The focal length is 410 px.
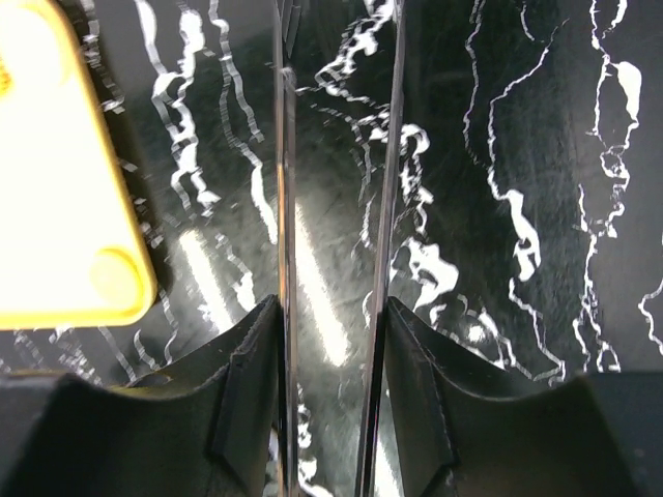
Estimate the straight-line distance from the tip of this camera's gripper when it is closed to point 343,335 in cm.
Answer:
12.9

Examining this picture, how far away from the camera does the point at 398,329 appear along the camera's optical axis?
113mm

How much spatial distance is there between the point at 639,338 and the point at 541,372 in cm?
5.6

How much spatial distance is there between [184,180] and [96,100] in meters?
0.073

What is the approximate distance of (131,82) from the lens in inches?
9.67

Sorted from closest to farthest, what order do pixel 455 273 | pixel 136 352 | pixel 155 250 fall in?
pixel 455 273 < pixel 155 250 < pixel 136 352

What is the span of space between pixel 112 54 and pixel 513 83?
0.230 meters

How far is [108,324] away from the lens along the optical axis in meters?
0.302

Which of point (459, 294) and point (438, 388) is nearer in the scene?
point (438, 388)

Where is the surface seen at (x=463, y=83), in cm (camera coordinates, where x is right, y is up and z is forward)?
(6.5, 8.6, 20.4)

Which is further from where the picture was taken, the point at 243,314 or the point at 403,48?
the point at 243,314

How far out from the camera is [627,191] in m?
0.203

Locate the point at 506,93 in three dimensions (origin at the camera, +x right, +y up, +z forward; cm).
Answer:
(8.5, 7.9, 20.1)

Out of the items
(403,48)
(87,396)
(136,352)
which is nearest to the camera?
(87,396)

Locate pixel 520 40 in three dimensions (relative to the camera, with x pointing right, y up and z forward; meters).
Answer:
(0.088, 0.101, 0.192)

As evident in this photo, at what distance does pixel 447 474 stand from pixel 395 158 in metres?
0.179

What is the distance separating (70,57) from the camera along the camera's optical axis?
0.241 m

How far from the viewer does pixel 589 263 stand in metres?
0.219

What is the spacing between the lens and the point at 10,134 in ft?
0.905

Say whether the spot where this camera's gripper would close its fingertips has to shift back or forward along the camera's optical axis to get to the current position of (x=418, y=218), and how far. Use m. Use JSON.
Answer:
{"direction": "forward", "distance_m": 0.084}

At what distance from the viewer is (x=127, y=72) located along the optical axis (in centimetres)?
24.4

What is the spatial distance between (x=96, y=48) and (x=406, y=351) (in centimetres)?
26.3

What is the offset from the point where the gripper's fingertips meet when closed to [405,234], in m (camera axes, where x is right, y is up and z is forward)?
(0.043, 0.030, 0.089)

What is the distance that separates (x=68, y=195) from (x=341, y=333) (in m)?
0.214

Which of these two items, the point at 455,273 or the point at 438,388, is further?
the point at 455,273

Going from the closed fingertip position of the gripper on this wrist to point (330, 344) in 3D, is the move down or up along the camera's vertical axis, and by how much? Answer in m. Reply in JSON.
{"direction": "down", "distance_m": 0.043}

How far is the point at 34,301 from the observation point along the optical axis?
0.328m
